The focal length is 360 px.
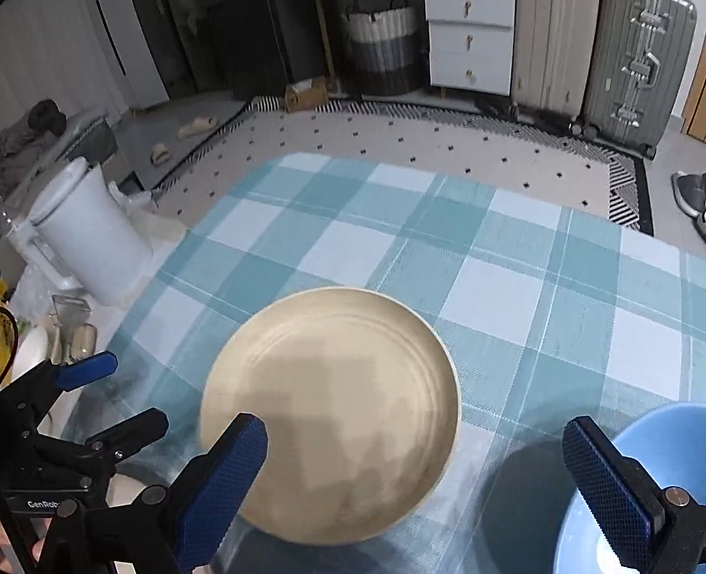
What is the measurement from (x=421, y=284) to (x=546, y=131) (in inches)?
56.65

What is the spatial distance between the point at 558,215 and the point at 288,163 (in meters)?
0.39

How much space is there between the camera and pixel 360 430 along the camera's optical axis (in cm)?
27.4

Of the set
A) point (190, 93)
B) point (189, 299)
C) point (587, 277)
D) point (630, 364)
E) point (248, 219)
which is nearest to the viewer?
point (630, 364)

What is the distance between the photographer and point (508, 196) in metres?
0.40

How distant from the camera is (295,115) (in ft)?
5.86

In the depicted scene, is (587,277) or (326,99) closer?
(587,277)

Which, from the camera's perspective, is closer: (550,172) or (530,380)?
(530,380)

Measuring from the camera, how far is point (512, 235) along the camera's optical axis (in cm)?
36.4

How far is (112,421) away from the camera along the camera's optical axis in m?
0.33

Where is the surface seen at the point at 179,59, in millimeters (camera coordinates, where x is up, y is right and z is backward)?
(1749, -1413, -2155)

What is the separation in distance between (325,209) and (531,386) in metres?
0.31

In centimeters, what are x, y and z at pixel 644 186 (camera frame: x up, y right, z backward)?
(44.3, 113.6, -106.5)

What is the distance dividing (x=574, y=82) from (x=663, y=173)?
0.57 meters

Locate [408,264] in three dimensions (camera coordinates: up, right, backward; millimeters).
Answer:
(23, 56, -364)

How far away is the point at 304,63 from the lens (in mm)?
1827

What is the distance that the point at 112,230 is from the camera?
487 mm

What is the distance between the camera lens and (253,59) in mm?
1827

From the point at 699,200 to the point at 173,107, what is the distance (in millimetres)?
3480

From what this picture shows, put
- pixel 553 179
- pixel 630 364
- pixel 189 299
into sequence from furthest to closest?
pixel 553 179, pixel 189 299, pixel 630 364

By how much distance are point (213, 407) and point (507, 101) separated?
172.6cm

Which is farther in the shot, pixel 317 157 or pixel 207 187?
pixel 207 187

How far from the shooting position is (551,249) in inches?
13.52
